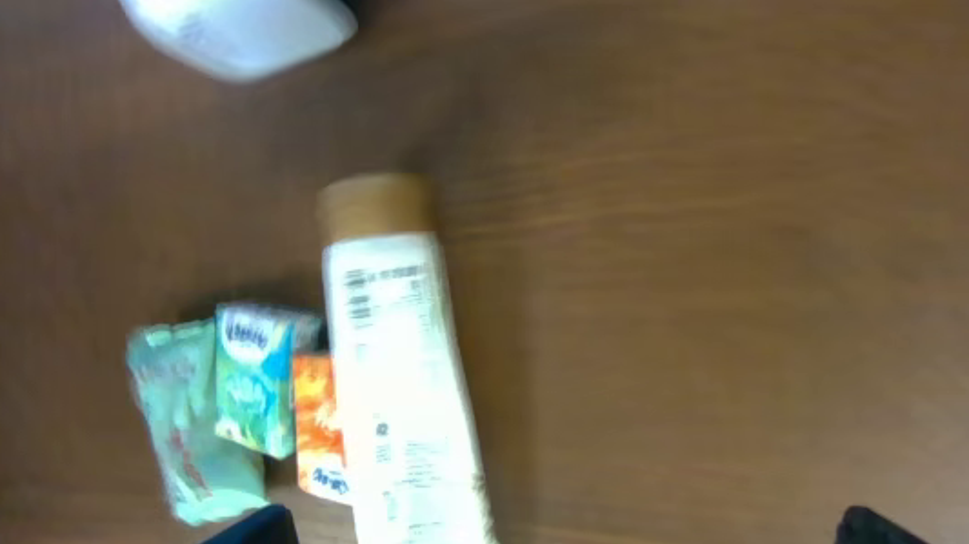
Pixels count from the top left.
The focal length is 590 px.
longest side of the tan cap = 5.1 cm
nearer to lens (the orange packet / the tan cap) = the tan cap
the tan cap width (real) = 2.6 cm
